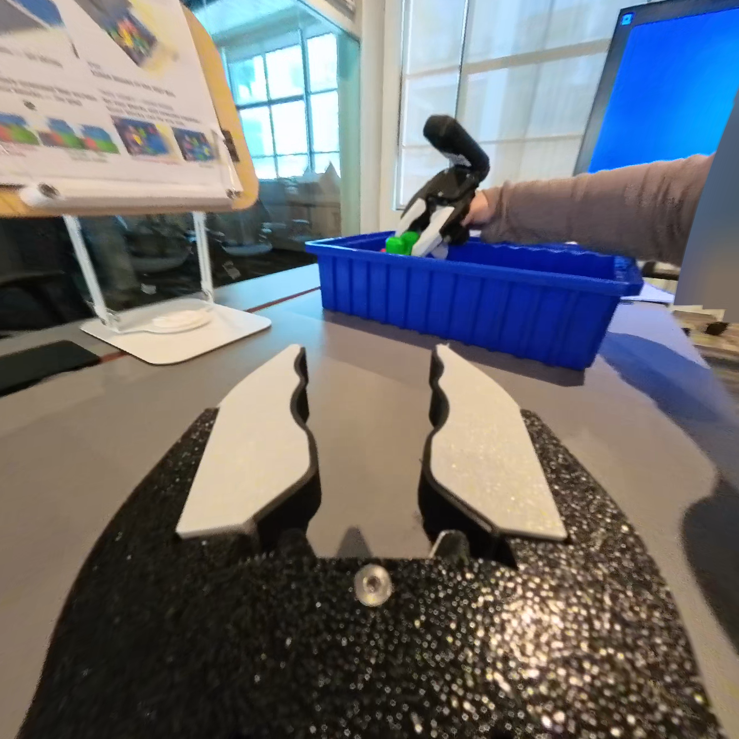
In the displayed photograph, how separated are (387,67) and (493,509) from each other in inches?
198.86

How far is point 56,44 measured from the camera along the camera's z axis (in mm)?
294

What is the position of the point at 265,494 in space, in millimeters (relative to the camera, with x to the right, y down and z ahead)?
(-23, 27, 68)

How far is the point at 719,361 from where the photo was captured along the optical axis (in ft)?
6.626

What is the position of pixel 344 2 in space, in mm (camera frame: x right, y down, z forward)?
(-248, -3611, 3053)

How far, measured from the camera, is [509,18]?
3.055m

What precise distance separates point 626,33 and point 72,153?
292.7 centimetres

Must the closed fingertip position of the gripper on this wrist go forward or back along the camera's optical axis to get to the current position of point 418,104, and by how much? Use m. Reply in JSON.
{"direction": "forward", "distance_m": 3.576}

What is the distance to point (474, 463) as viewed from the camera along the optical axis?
7.5 cm

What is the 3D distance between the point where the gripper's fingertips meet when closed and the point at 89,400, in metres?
0.295

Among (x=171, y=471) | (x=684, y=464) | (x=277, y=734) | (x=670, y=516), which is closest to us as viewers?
(x=277, y=734)

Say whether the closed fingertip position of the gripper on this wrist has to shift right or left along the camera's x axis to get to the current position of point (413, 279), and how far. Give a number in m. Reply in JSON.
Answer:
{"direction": "right", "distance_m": 0.057}

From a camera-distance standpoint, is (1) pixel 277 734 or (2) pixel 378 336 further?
(2) pixel 378 336

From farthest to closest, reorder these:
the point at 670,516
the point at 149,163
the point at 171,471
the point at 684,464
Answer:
1. the point at 149,163
2. the point at 684,464
3. the point at 670,516
4. the point at 171,471

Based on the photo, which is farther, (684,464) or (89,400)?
(89,400)

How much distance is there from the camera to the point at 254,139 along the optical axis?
4957 millimetres

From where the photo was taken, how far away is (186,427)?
25.4cm

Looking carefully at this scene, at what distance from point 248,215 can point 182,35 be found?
338.7 cm

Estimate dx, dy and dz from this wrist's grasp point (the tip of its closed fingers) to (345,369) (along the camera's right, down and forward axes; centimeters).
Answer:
(-2.6, 0.9, 19.7)

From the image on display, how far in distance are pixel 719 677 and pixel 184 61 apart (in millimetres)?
683

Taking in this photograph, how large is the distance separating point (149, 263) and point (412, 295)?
2865 mm

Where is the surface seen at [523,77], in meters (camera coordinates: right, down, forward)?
(1.571, -2.980, 3.168)

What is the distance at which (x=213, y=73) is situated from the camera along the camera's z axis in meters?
0.420

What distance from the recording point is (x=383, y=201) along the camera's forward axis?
4.290 metres

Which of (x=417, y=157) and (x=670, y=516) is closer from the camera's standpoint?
(x=670, y=516)

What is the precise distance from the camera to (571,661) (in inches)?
1.66

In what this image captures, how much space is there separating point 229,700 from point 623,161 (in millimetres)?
2958
